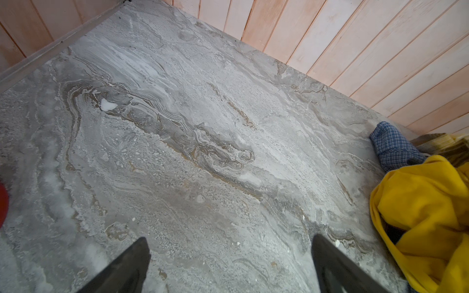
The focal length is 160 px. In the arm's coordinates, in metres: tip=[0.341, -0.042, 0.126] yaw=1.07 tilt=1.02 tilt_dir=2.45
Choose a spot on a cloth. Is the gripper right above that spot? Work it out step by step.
Cloth: pixel (394, 150)
Spot straight below the gripper: (198, 249)
Gap right in the image ≈ 0.377 m
Gap up in the image ≈ 0.162 m
Image right, in the arm's axes = (cos(yaw), sin(yaw)) = (cos(1.07), sin(1.07)) = (0.480, 0.877)
Image up, in the arm's axes = (-sin(yaw), cos(yaw)) = (-0.877, 0.480)
Move = gap right · image right + gap up · image up = 0.377 · (0.480, 0.877) + 0.162 · (-0.877, 0.480) = (0.039, 0.408) m
Target = tip + move = (0.341, -0.042) + (0.039, 0.408) = (0.380, 0.366) m
Length of the move = √(0.039² + 0.408²) = 0.410 m
Lined up (within 0.02 m)? 0.410 ≥ 0.02, so no
